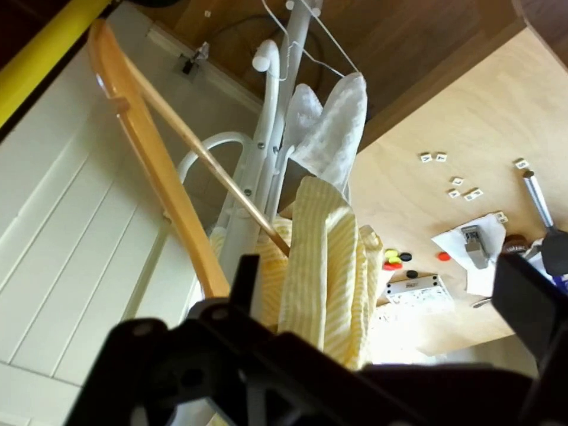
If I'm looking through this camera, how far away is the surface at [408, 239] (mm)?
1063mm.
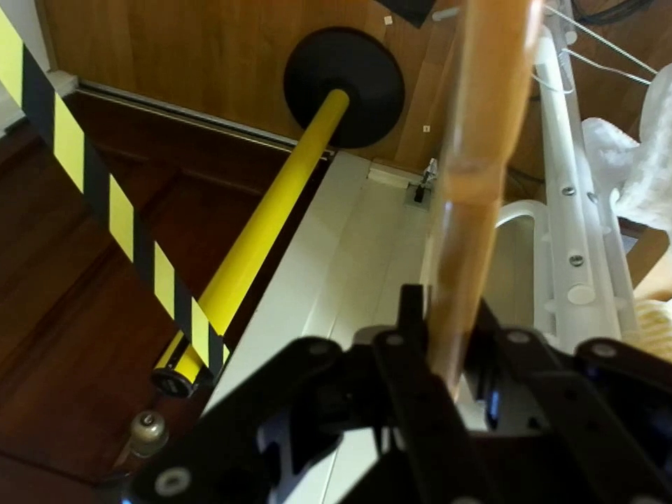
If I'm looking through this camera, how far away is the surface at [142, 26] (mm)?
1499mm.
